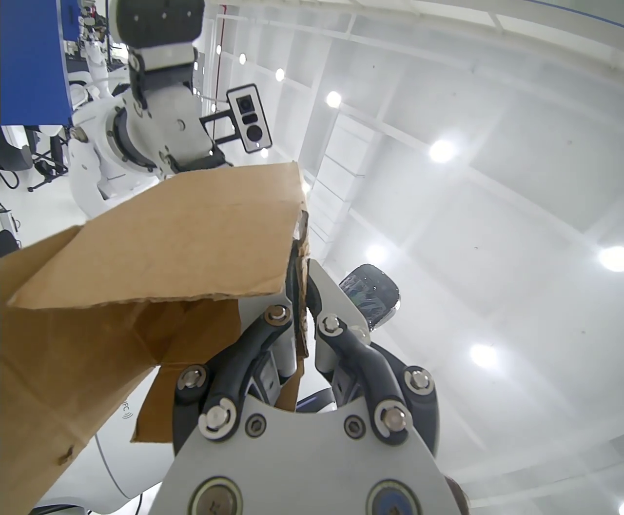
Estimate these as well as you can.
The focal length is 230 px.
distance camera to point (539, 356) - 3.35 metres
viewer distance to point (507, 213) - 3.37 metres
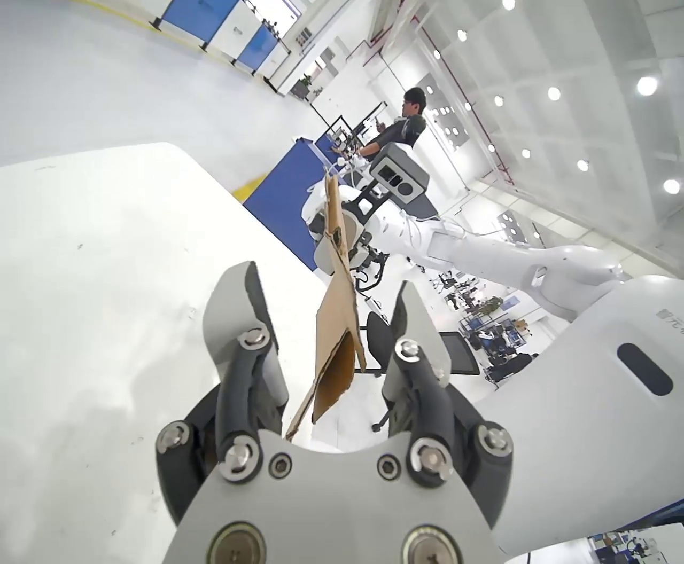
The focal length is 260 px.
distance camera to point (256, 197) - 1.57 metres
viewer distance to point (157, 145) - 0.57 metres
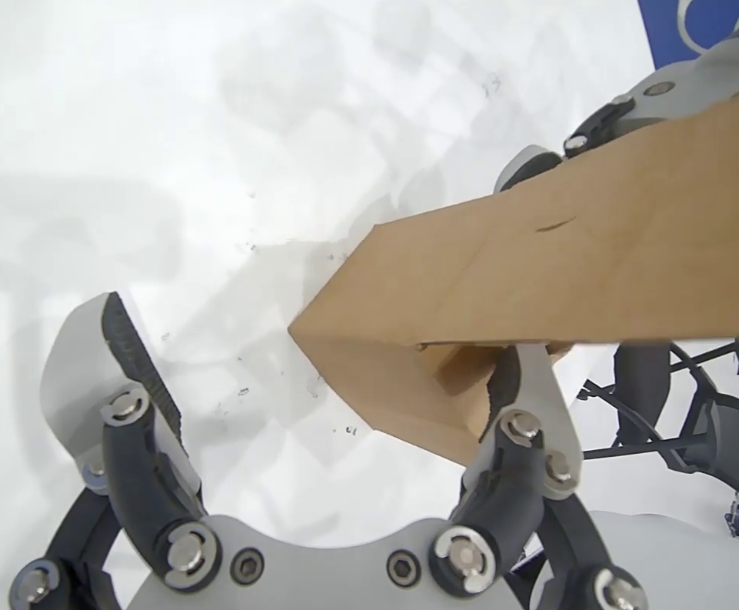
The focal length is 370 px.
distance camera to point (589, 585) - 0.07 metres
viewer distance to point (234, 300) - 0.15 metres
